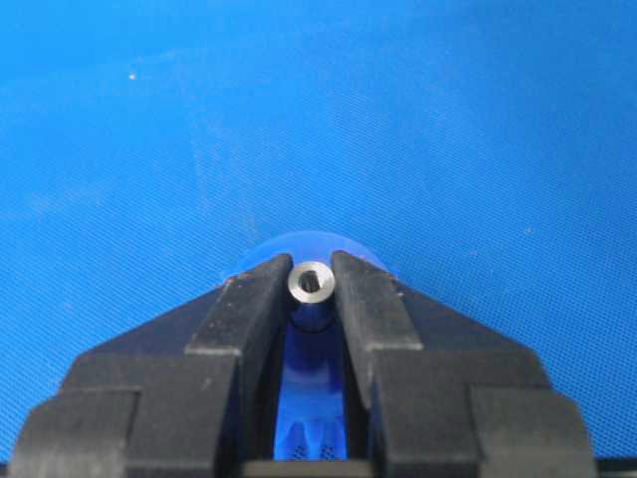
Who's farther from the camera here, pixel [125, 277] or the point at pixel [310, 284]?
Pixel [125, 277]
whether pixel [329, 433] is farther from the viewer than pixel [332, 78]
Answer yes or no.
No
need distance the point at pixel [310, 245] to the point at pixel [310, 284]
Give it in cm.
2.5 cm
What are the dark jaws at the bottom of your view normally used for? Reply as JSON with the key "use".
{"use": "gripping and holding objects"}
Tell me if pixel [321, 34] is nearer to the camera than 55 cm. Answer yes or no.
Yes
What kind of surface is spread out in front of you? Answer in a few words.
A blue textured, fabric-like surface
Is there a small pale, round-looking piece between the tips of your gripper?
Yes, a small pale, round-looking piece is between the gripper tips.
